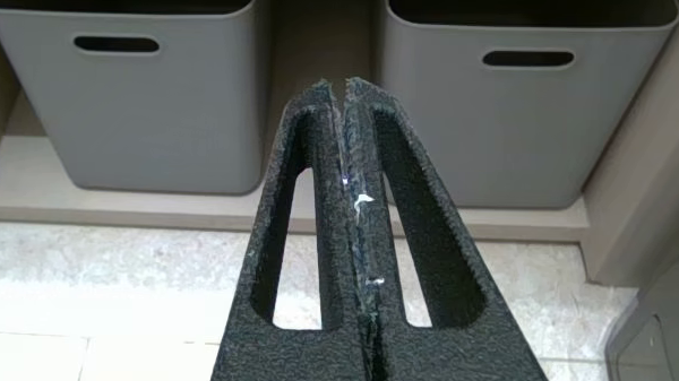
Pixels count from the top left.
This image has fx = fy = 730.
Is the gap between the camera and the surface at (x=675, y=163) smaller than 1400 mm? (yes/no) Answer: yes
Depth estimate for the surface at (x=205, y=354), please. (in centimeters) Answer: Somewhere near 80.4 cm.
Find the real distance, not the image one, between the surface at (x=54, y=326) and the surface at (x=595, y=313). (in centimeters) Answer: approx 60.3 cm
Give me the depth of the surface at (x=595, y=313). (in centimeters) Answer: Looks like 85.6 cm.
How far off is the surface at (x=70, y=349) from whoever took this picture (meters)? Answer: Close to 0.794 m.
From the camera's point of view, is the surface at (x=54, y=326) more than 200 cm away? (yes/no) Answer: no
